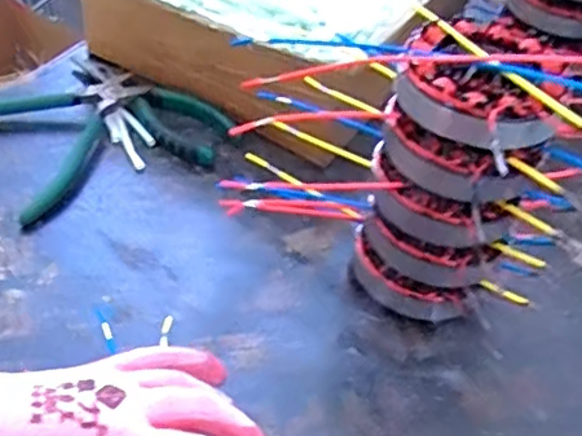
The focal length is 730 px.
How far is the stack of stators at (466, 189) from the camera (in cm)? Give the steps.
Opposite edges: (486, 24), (436, 323)
True size ≈ 17.4 cm
Size in pixels = sqrt((486 - 436)^2 + (323 - 24)^2) = 303 px
Distance = focal length * true size / size in pixels = 730 * 17.4 / 303 = 41.9 cm
